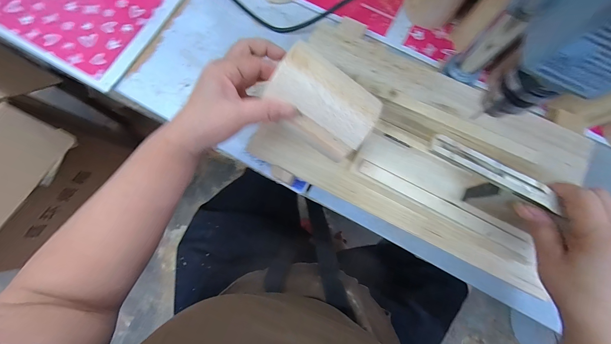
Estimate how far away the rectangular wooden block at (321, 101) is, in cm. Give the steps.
Opposite edges: (276, 67), (365, 137)
True size ≈ 11.1 cm
Size in the image = √((365 - 276)² + (137 - 67)²) = 113 px
Focal length ≈ 260 px
Depth = focal length × true size / size in the image = 260 × 11.1 / 113 = 25.5 cm
